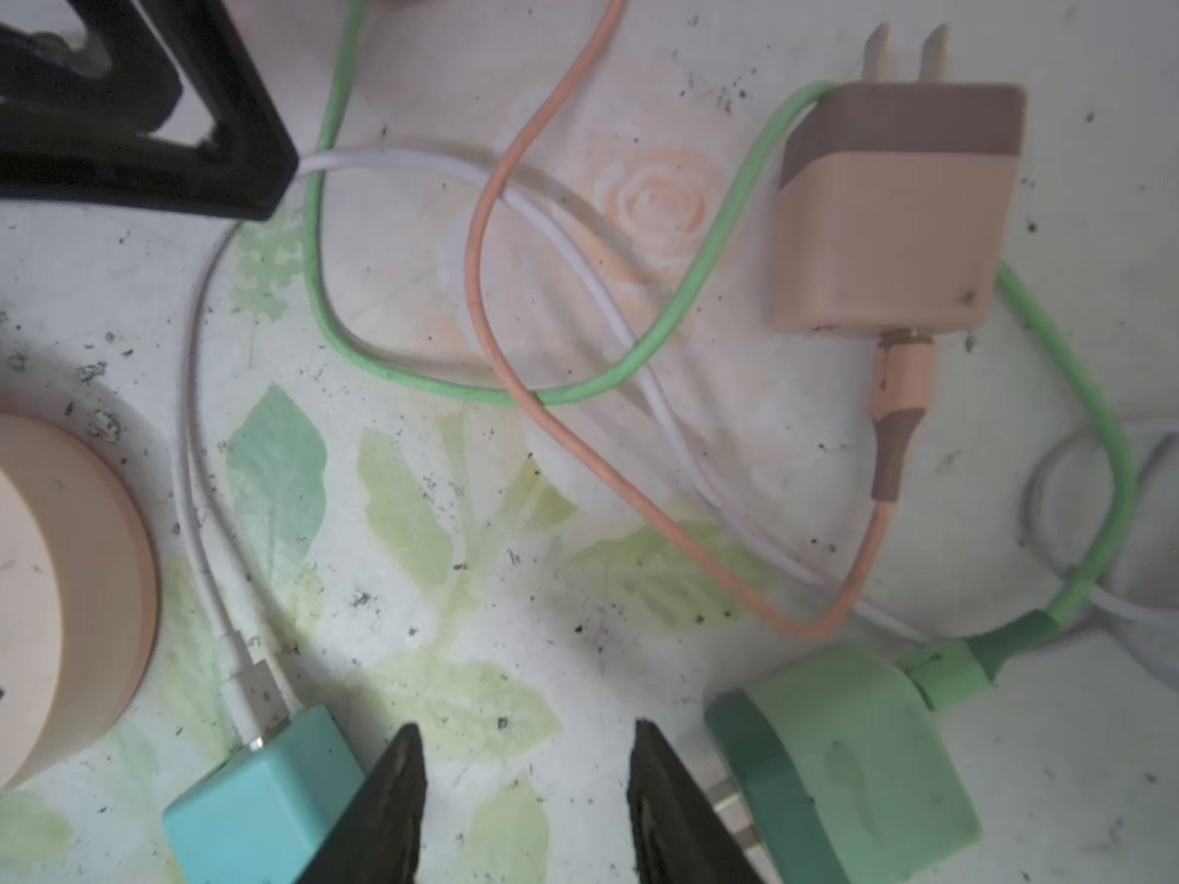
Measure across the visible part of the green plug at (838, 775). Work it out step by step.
True span ≈ 4.4 cm
Opposite edges: (754, 817), (936, 729)
Span in pixels = √((936 − 754)² + (817 − 729)²) = 202 px
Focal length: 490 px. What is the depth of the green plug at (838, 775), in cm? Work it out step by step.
Distance = focal length × true span / span in pixels = 490 × 4.4 / 202 = 10.7 cm
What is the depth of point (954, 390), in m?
0.13
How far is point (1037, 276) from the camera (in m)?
0.13
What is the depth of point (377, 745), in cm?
14.4
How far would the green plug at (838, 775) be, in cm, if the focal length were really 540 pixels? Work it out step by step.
Distance = focal length × true span / span in pixels = 540 × 4.4 / 202 = 11.8 cm
